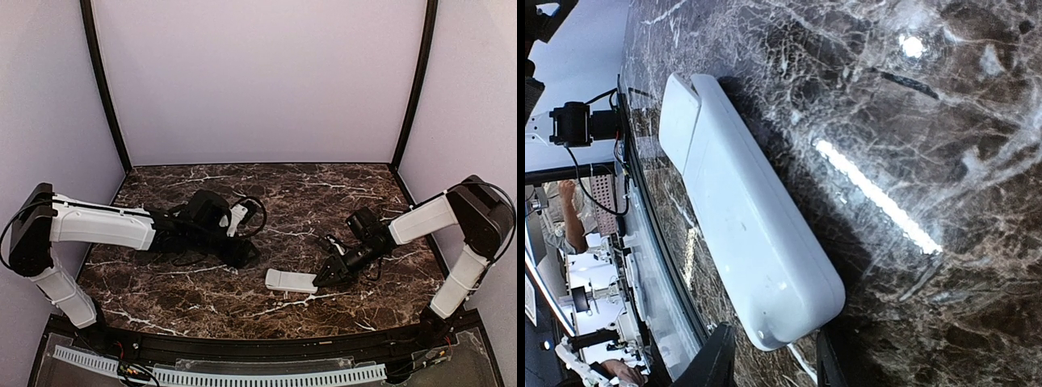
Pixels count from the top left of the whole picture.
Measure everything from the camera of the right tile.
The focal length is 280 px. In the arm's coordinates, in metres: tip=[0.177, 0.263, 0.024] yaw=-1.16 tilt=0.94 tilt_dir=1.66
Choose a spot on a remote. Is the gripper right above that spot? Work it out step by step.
Remote: pixel (743, 217)
Where the gripper would land: (776, 334)
Error right in the picture: about -0.013 m
Error up in the picture: about 0.043 m
Picture right, in the arm's axes = (cos(yaw), sin(yaw)) = (cos(-1.16), sin(-1.16)) = (0.399, -0.917)
Picture up, in the arm's axes = (-sin(yaw), cos(yaw)) = (0.917, 0.399)
Move = error right * picture right + error up * picture up = -0.013 * (0.399, -0.917) + 0.043 * (0.917, 0.399) = (0.034, 0.029) m
Target = tip + move = (0.177, 0.263) + (0.034, 0.029) = (0.211, 0.292) m
Distance to move = sqrt(0.034^2 + 0.029^2) = 0.045 m
Lined up (within 0.02 m)? 0.045 >= 0.02, so no
